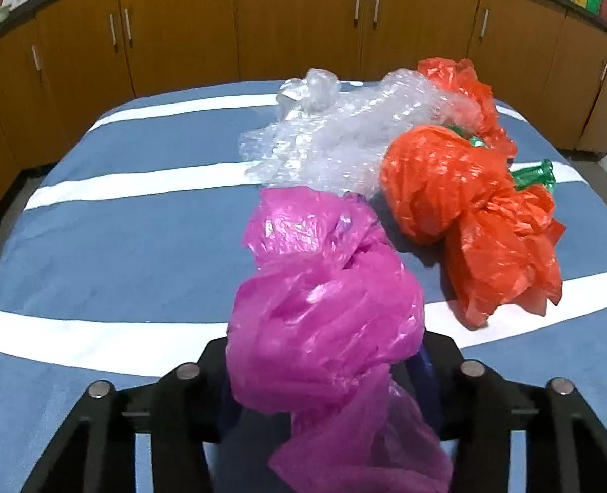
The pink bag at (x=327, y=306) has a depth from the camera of 8.4 cm.
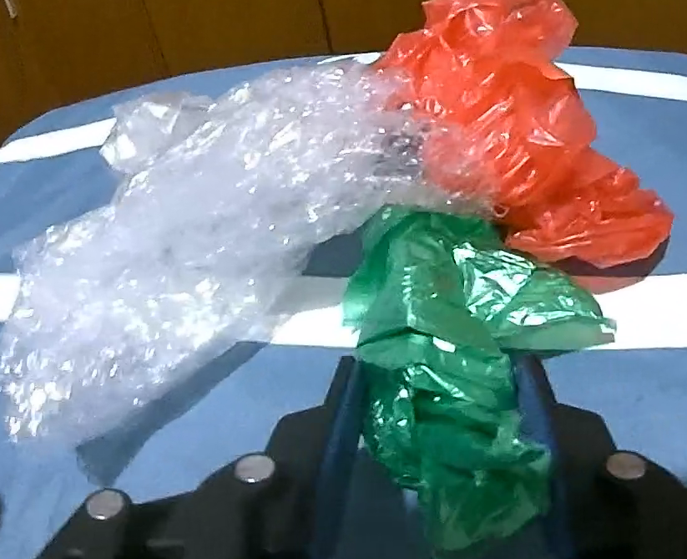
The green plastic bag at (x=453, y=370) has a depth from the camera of 11.0 cm.
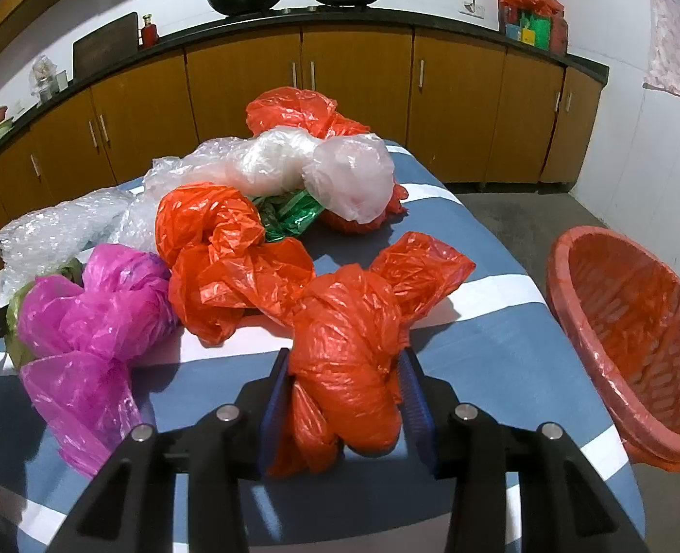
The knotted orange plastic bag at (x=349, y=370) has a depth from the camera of 9.2 cm.
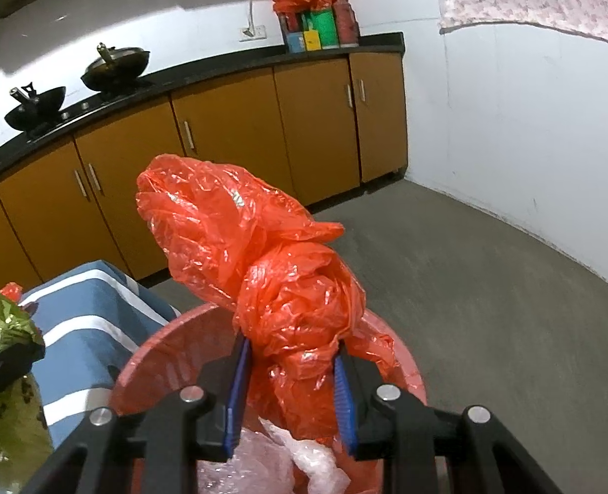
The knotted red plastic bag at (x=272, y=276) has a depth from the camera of 10.1 cm.
